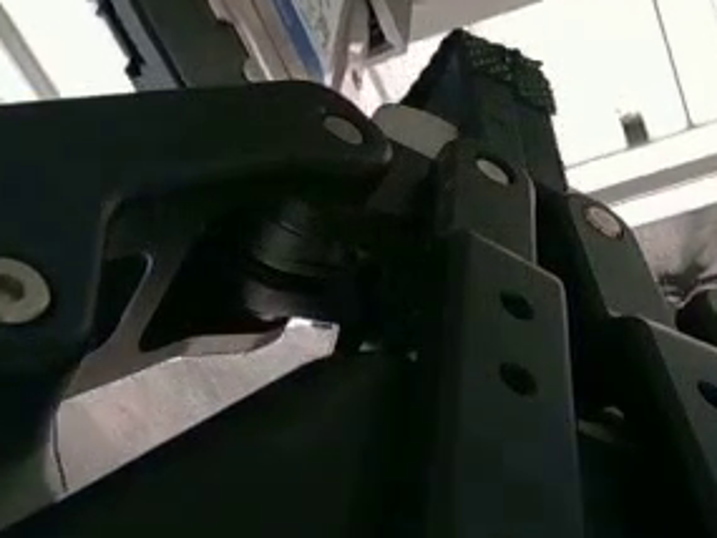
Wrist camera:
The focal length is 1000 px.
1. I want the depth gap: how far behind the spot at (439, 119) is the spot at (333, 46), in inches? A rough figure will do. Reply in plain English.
That's about 4 inches.
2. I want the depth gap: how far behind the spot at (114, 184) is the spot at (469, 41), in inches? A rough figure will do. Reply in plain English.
That's about 3 inches.
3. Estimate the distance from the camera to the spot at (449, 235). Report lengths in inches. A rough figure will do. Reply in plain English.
Around 4 inches.
